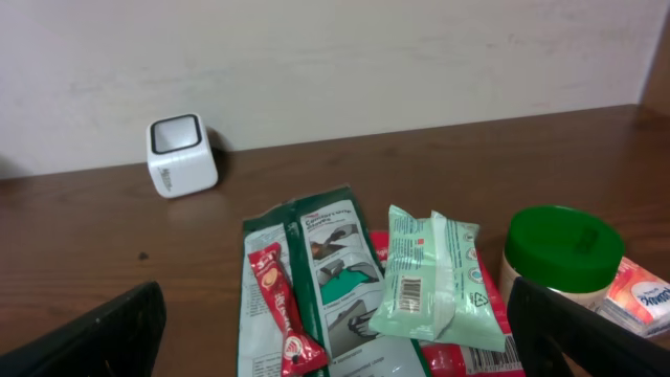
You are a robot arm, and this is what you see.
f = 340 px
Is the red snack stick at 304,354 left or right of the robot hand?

Left

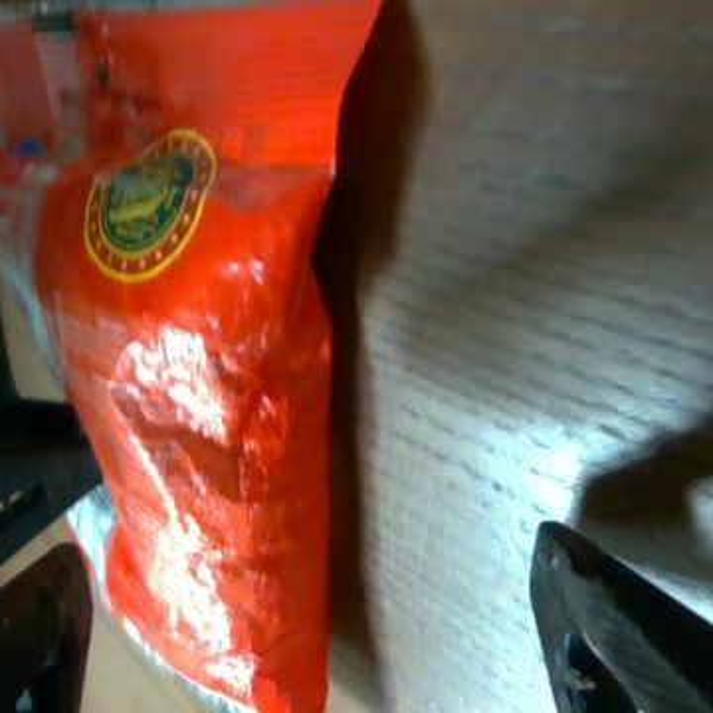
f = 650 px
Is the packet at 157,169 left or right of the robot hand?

Left

